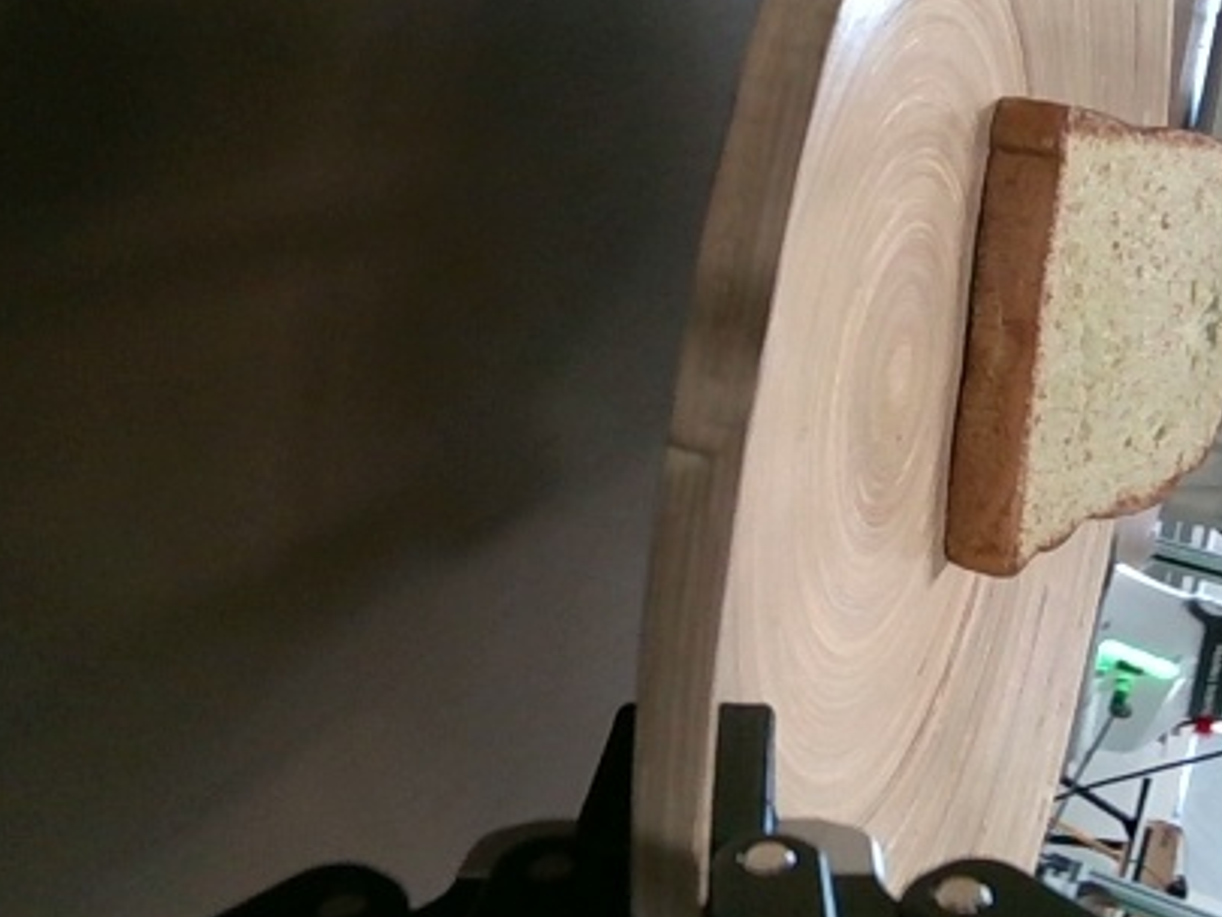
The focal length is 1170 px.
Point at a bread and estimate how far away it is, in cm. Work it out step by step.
Pixel: (1114, 227)
Edge pixels: (1079, 524), (1130, 129)
Size in the image = sqrt((1130 - 1079)^2 + (524 - 129)^2) = 398 px
Physical size ≈ 10.2 cm
Depth = focal length * physical size / size in the image = 1170 * 10.2 / 398 = 30.0 cm
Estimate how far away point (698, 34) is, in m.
0.256
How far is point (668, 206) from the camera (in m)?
0.259
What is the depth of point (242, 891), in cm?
18.1
